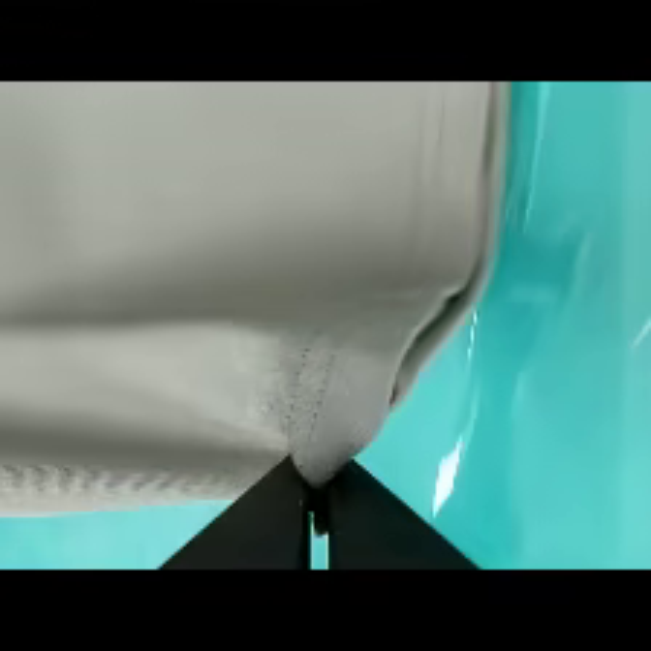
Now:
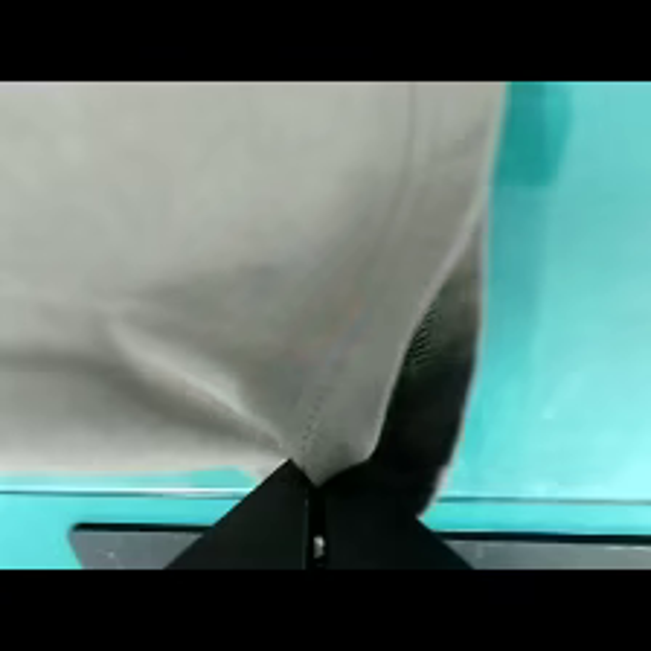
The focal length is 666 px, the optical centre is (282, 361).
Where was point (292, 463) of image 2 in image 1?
on the gripper
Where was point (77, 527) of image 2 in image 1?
out of view
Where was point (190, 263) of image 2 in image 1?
hidden
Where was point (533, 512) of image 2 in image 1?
out of view
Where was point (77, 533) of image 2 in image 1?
out of view
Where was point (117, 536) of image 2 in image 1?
out of view
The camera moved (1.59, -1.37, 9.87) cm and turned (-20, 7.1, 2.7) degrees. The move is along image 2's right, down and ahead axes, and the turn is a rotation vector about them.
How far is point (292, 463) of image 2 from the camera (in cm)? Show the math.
Match in image 1: it moves with the camera, so can't triangulate
Estimated depth ≈ 15.2 cm
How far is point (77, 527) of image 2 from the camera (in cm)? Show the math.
Match in image 1: out of view, so can't triangulate
Estimated depth ≈ 30.2 cm
